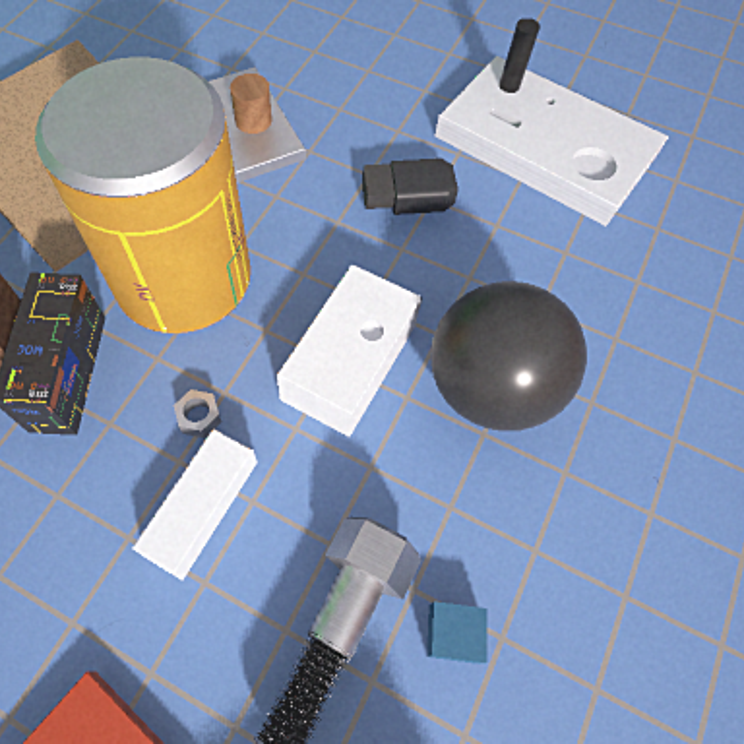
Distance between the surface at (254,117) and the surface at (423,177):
10 cm
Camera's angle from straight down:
27°
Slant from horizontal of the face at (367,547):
1°
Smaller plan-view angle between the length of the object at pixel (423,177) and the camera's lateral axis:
6°
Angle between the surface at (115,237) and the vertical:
0°
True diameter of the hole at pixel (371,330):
1 cm
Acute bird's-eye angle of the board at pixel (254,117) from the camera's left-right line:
63°
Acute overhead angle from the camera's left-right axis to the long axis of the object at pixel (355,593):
63°
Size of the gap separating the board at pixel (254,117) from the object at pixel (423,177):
4 cm
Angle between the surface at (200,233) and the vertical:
0°
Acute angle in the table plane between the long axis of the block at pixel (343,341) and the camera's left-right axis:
62°
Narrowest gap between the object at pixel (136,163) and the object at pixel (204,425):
4 cm
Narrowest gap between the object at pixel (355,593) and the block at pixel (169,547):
5 cm
